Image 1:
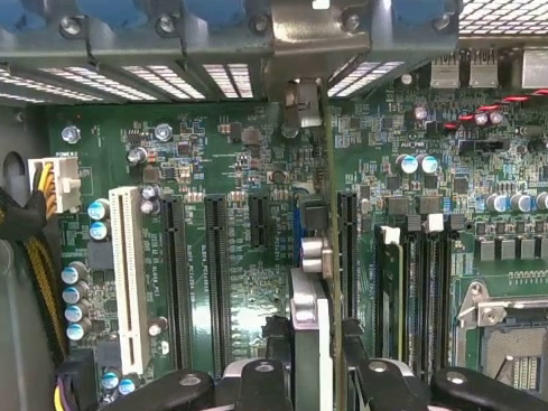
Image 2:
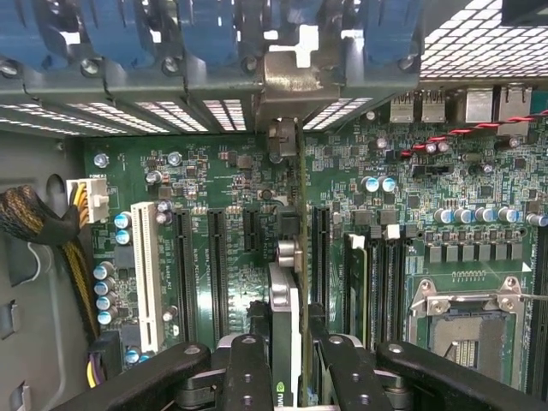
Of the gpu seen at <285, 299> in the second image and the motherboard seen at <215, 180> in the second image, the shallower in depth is the gpu.
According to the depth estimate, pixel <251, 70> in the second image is 8.8 cm from the camera.
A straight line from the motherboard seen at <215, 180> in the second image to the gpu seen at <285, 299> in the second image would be 9.3 cm long.
